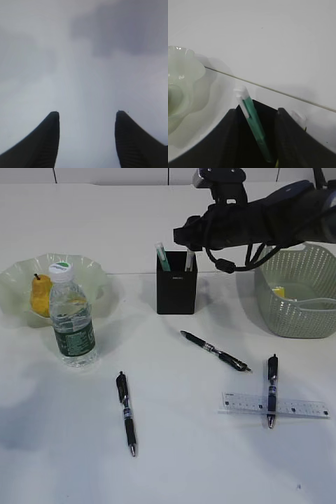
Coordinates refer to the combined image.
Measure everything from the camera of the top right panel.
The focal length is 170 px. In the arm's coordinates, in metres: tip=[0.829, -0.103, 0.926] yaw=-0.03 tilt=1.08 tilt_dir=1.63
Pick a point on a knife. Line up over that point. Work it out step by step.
Knife: pixel (252, 119)
Where the gripper would land: (270, 154)
Error right in the picture ~ -0.014 m
Error up in the picture ~ 0.025 m
Picture right, in the arm's axes = (cos(yaw), sin(yaw)) = (cos(-0.03), sin(-0.03)) = (1.000, -0.030)
Picture up, in the arm's axes = (-sin(yaw), cos(yaw)) = (0.030, 1.000)
Move = error right * picture right + error up * picture up = -0.014 * (1.000, -0.030) + 0.025 * (0.030, 1.000) = (-0.013, 0.025) m
Goal = tip + move = (0.829, -0.103) + (-0.013, 0.025) = (0.816, -0.078) m
Length of the move = sqrt((-0.013)**2 + 0.025**2) = 0.028 m
Already lined up (within 0.02 m)? 0.028 >= 0.02, so no
